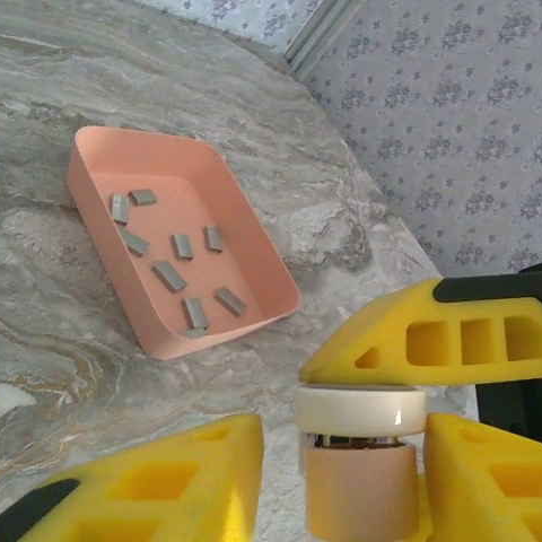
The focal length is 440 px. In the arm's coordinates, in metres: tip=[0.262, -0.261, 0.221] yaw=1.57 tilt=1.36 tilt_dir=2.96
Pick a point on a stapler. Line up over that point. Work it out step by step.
Stapler: pixel (358, 480)
Spot straight below the gripper: (342, 438)
Error right in the image ≈ -0.003 m
Error up in the image ≈ -0.012 m
Image right, in the arm's axes = (cos(yaw), sin(yaw)) = (cos(1.57), sin(1.57)) = (0.001, 1.000)
Image up, in the arm's axes = (-sin(yaw), cos(yaw)) = (-1.000, 0.001)
Move = error right × image right + error up × image up = -0.003 × (0.001, 1.000) + (-0.012) × (-1.000, 0.001) = (0.012, -0.003) m
Goal = tip + move = (0.262, -0.261) + (0.012, -0.003) = (0.274, -0.264) m
Length of the move = √(0.012² + (-0.003)²) = 0.012 m
Lined up before moving (within 0.02 m)? 0.012 < 0.02, so yes
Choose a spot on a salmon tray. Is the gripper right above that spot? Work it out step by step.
Salmon tray: pixel (128, 296)
Spot straight below the gripper: (342, 438)
Error right in the image ≈ -0.034 m
Error up in the image ≈ 0.160 m
Image right, in the arm's axes = (cos(yaw), sin(yaw)) = (cos(1.57), sin(1.57)) = (0.001, 1.000)
Image up, in the arm's axes = (-sin(yaw), cos(yaw)) = (-1.000, 0.001)
Move = error right × image right + error up × image up = -0.034 × (0.001, 1.000) + 0.160 × (-1.000, 0.001) = (-0.160, -0.034) m
Goal = tip + move = (0.262, -0.261) + (-0.160, -0.034) = (0.102, -0.295) m
Length of the move = √((-0.160)² + (-0.034)²) = 0.164 m
Lined up (within 0.02 m)? 0.164 ≥ 0.02, so no
